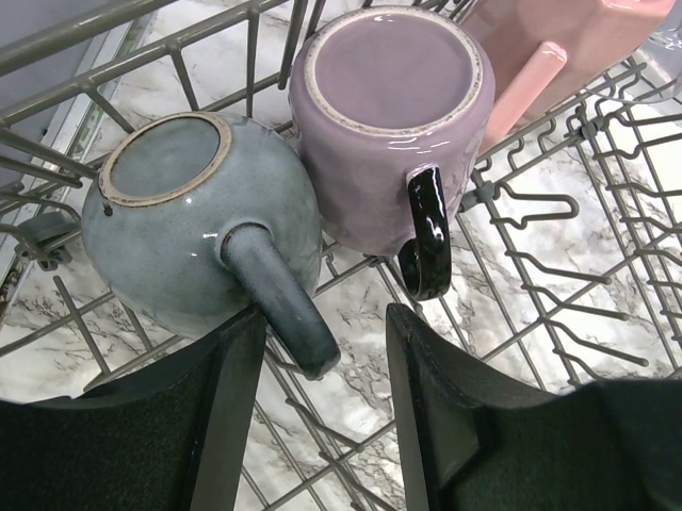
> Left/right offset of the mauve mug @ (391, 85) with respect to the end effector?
Right: 1.0in.
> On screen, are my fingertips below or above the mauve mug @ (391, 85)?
Below.
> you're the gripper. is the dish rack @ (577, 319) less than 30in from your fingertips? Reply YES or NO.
YES.
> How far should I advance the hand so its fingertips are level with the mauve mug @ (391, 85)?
2.9in.
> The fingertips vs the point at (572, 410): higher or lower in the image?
Higher.
